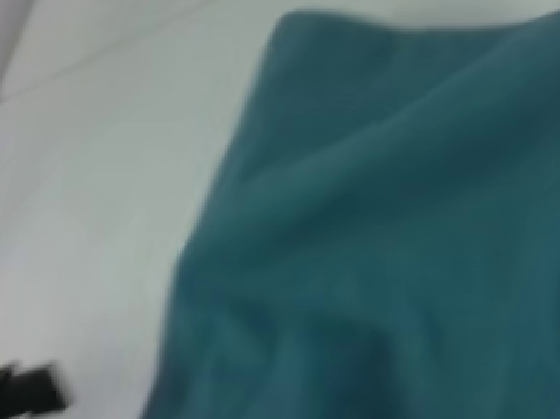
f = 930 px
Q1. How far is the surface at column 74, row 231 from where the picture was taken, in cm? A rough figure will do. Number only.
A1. 62

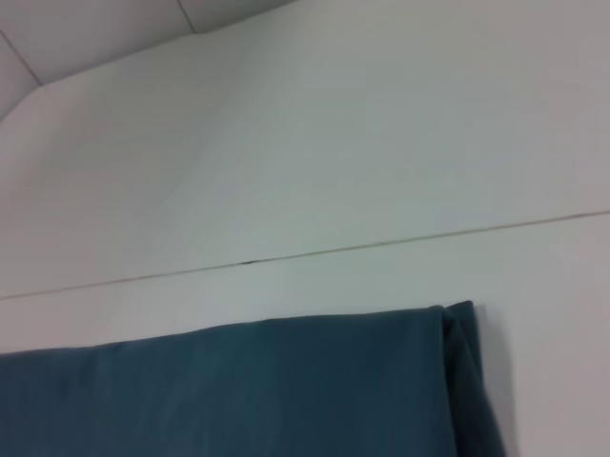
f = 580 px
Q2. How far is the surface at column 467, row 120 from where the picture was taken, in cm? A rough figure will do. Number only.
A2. 51

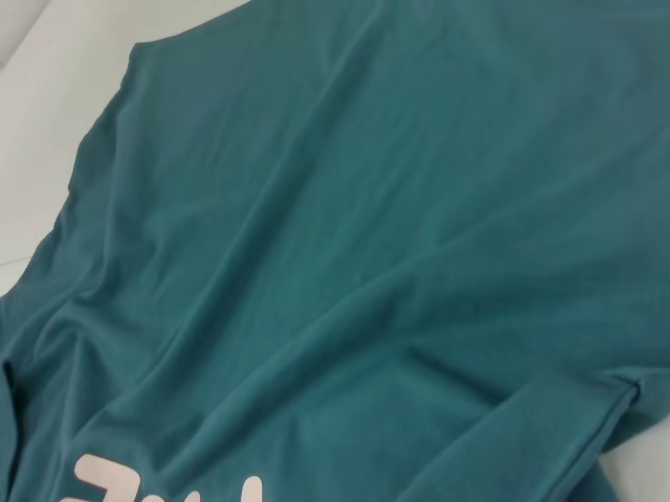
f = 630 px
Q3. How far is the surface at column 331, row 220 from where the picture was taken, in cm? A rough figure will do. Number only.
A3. 36

